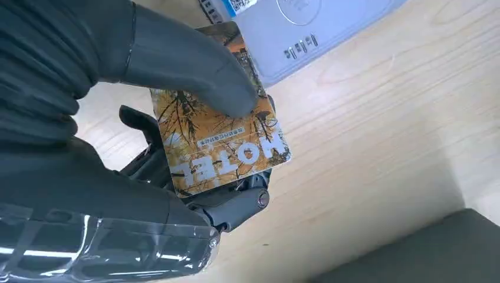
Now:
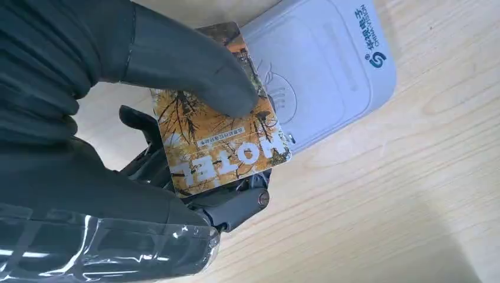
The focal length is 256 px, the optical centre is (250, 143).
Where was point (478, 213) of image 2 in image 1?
[470, 125]
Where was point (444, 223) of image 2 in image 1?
[441, 137]
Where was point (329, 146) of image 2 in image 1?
[344, 59]
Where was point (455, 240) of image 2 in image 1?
[448, 154]
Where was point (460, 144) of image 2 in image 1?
[463, 55]
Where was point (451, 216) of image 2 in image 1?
[447, 129]
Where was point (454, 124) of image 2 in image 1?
[460, 33]
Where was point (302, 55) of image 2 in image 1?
out of view
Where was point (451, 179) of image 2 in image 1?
[451, 92]
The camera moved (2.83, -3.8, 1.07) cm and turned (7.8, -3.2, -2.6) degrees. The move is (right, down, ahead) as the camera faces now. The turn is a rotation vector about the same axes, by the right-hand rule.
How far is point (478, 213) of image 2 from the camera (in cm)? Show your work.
In image 1: (470, 125)
Lens distortion: small
With the camera's turn undone = (470, 125) rotated by (-7.8, 3.2, 2.6) degrees = (497, 171)
Shift in y = 171 − 213 = -42 px
Pixels from centre = 171 − 143 = 28 px
Depth = (focal length × move down − pixels from centre × move ahead) ÷ shift = (256 × (-3.8) − 28 × 1.07) ÷ (-42) = (-972.8 − 29.96) ÷ (-42) = -1002.76 ÷ (-42) = 23.9 cm
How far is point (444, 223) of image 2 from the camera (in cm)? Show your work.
In image 1: (441, 137)
Lens distortion: small
With the camera's turn undone = (441, 137) rotated by (-7.8, 3.2, 2.6) degrees = (465, 182)
Shift in y = 182 − 223 = -41 px
Pixels from centre = 182 − 143 = 39 px
Depth = (focal length × move down − pixels from centre × move ahead) ÷ shift = (256 × (-3.8) − 39 × 1.07) ÷ (-41) = (-972.8 − 41.73) ÷ (-41) = -1014.53 ÷ (-41) = 24.7 cm
